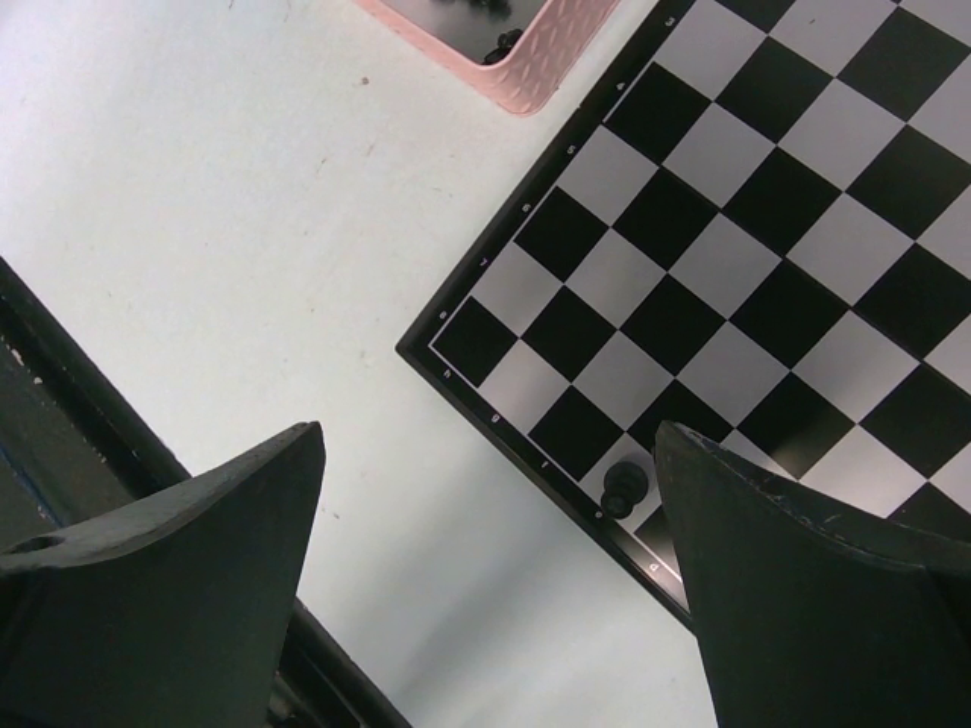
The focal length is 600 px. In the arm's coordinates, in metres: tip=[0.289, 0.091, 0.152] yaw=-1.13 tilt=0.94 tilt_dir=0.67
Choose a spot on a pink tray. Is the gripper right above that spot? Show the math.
Pink tray: at (524, 79)
Going straight down, the gripper lands at: (573, 409)
Offset right in the picture: about -0.016 m
Offset up in the picture: about 0.141 m
Picture right, in the arm's axes = (cos(yaw), sin(yaw)) = (cos(-1.13), sin(-1.13)) = (0.427, -0.904)
Picture up, in the arm's axes = (-sin(yaw), cos(yaw)) = (0.904, 0.427)
Move = offset right * picture right + offset up * picture up = -0.016 * (0.427, -0.904) + 0.141 * (0.904, 0.427) = (0.121, 0.075) m
New position = tip + move = (0.289, 0.091) + (0.121, 0.075) = (0.410, 0.166) m
Length of the move = sqrt(0.121^2 + 0.075^2) = 0.142 m
Lined up (within 0.02 m)? 0.142 >= 0.02, so no
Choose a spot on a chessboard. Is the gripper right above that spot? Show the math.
Chessboard: at (730, 257)
Going straight down, the gripper lands at: (573, 409)
Offset right in the picture: about 0.066 m
Offset up in the picture: about 0.063 m
Picture right, in the arm's axes = (cos(yaw), sin(yaw)) = (cos(-1.13), sin(-1.13)) = (0.427, -0.904)
Picture up, in the arm's axes = (-sin(yaw), cos(yaw)) = (0.904, 0.427)
Move = offset right * picture right + offset up * picture up = 0.066 * (0.427, -0.904) + 0.063 * (0.904, 0.427) = (0.085, -0.033) m
New position = tip + move = (0.289, 0.091) + (0.085, -0.033) = (0.374, 0.058) m
Length of the move = sqrt(0.085^2 + (-0.033)^2) = 0.091 m
Lined up (within 0.02 m)? 0.091 >= 0.02, so no
